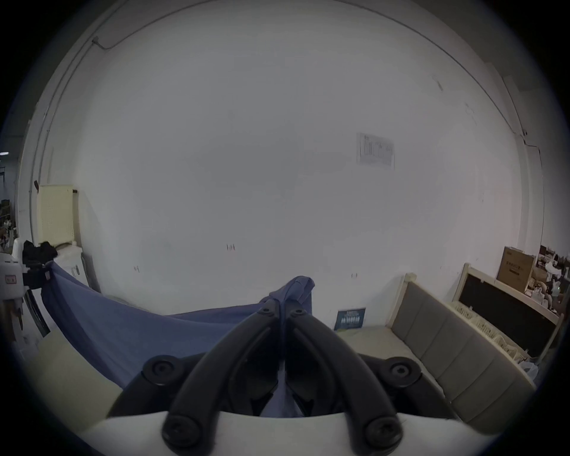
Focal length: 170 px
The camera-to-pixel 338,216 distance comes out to 74.0cm.
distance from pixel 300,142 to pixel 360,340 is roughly 102.2cm
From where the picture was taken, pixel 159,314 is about 78.7cm away.
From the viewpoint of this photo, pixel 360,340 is 70.2cm away.
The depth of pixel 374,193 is 73.0cm.
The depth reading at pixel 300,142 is 67.9cm.
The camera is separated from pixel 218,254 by 74.4cm.
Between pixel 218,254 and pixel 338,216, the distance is 58.1cm.
